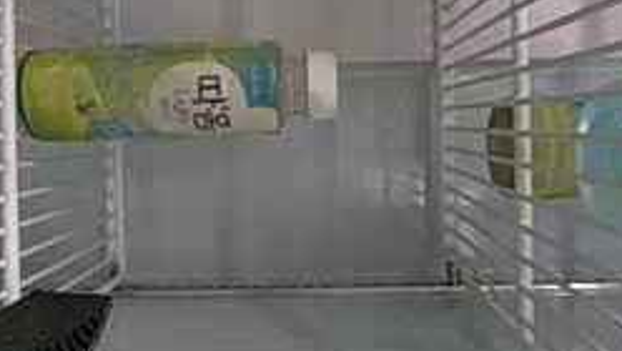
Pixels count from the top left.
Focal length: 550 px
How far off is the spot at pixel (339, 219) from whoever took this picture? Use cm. It's about 48.2 centimetres away.
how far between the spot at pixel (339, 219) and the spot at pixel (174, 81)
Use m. I get 0.234 metres.
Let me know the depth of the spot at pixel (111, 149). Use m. Close to 0.460 metres.
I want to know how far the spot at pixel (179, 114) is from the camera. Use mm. That's 294 millimetres.
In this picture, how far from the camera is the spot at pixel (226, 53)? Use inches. Depth: 11.5 inches.
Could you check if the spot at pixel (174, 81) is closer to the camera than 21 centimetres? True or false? false
